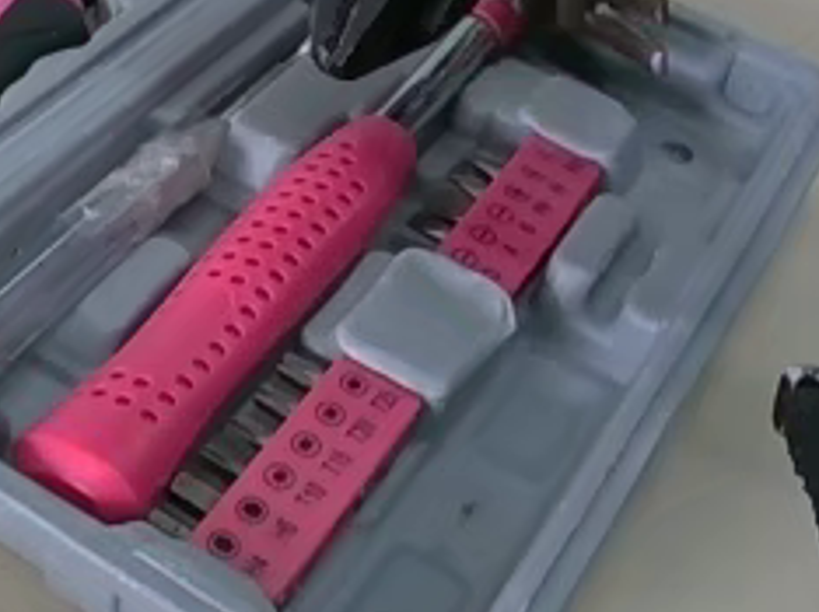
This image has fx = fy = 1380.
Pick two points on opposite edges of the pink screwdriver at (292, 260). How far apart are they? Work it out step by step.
True size ≈ 2.0 cm
Opposite edges: (245, 214), (325, 292)
Size in the image = √((325 - 245)² + (292 - 214)²) = 112 px
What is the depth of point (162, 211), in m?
0.25
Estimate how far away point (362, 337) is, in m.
0.23
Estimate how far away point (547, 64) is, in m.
0.30
